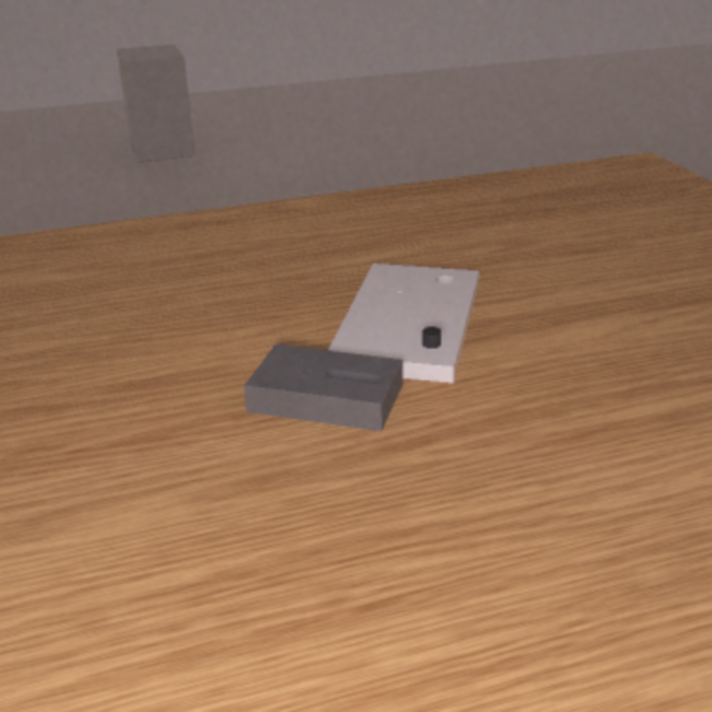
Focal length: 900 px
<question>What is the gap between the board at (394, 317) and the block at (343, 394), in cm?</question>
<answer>approximately 0.6cm</answer>
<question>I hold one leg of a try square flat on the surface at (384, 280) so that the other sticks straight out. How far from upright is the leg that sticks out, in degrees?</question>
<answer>approximately 0 degrees</answer>
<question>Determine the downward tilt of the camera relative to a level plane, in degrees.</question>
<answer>approximately 30 degrees</answer>
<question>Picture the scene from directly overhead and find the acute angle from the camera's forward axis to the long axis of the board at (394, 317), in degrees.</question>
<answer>approximately 14 degrees</answer>
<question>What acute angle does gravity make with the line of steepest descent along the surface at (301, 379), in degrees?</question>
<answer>approximately 87 degrees</answer>
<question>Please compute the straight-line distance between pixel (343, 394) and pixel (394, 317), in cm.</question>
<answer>approximately 12.6cm</answer>
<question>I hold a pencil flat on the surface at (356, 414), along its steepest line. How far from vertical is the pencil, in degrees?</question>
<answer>approximately 0 degrees</answer>
